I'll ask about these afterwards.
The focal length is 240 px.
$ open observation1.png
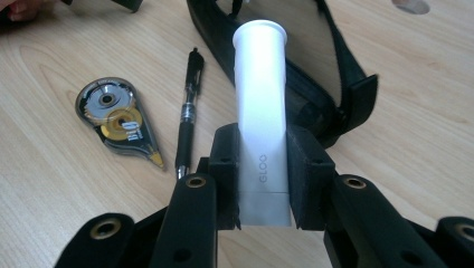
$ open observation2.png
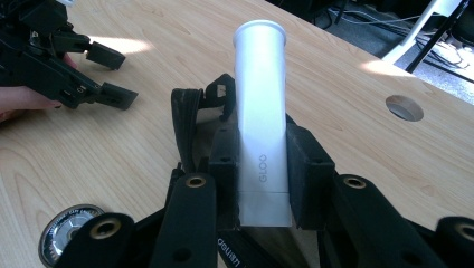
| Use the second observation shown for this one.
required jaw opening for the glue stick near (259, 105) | 2.1 cm |
